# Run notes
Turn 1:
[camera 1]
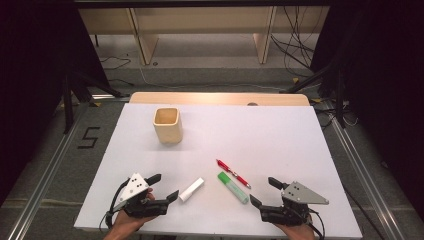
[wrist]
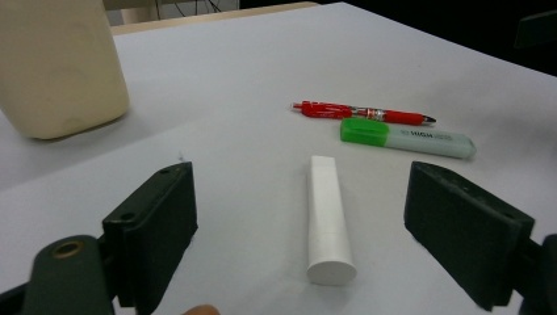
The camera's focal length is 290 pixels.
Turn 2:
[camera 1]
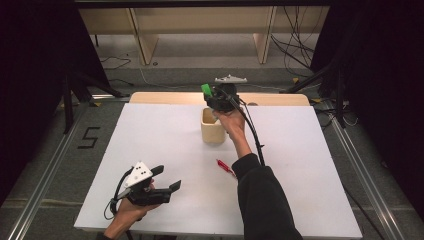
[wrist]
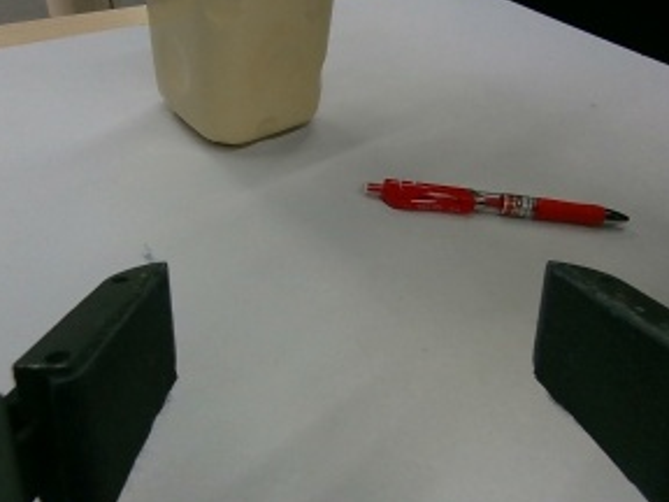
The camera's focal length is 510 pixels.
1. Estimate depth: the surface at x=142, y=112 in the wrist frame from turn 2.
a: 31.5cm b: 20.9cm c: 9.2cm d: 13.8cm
a
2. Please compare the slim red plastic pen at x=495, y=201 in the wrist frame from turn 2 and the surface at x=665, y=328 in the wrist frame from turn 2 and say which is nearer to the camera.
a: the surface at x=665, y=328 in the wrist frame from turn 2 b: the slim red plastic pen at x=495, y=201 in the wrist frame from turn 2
a
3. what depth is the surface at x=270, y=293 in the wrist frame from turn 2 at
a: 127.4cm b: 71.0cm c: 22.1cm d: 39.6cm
c
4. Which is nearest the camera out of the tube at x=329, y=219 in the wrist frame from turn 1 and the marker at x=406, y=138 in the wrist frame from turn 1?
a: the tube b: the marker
a
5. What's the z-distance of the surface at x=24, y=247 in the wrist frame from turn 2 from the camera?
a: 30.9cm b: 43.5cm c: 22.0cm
c
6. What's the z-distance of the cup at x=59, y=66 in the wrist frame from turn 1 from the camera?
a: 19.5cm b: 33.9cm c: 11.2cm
a
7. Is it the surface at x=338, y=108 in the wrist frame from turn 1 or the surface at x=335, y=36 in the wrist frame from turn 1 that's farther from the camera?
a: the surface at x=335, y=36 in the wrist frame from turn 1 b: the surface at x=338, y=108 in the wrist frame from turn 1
a
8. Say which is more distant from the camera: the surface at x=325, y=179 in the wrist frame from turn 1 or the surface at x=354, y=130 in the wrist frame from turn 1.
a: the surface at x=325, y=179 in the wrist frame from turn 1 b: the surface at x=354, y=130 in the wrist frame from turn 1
b
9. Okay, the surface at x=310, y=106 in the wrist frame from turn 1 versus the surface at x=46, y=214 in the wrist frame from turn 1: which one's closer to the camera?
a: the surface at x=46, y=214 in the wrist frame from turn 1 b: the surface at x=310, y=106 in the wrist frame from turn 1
a
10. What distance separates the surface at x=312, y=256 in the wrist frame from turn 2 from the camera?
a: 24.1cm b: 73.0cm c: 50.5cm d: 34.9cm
a
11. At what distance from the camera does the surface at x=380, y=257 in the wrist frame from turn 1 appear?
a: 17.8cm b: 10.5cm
a
